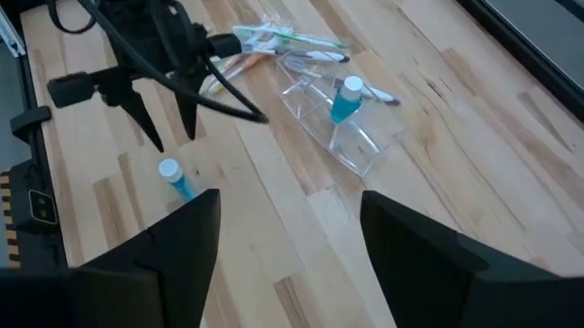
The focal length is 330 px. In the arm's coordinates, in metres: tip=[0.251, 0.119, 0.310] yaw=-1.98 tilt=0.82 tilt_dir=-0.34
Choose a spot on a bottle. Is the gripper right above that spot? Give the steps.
Bottle: at (175, 178)
Where the gripper would land: (289, 279)
Error right in the picture ~ -0.126 m
Error up in the picture ~ 0.102 m
Picture right, in the arm's axes = (cos(yaw), sin(yaw)) = (cos(-1.98), sin(-1.98)) = (-0.398, -0.917)
Picture up, in the arm's axes = (-sin(yaw), cos(yaw)) = (0.917, -0.398)
Move = error right * picture right + error up * picture up = -0.126 * (-0.398, -0.917) + 0.102 * (0.917, -0.398) = (0.144, 0.075) m
New position = tip + move = (0.251, 0.119) + (0.144, 0.075) = (0.395, 0.194) m
Length of the move = sqrt(0.144**2 + 0.075**2) = 0.162 m
Lined up (within 0.02 m)? 0.162 >= 0.02, so no
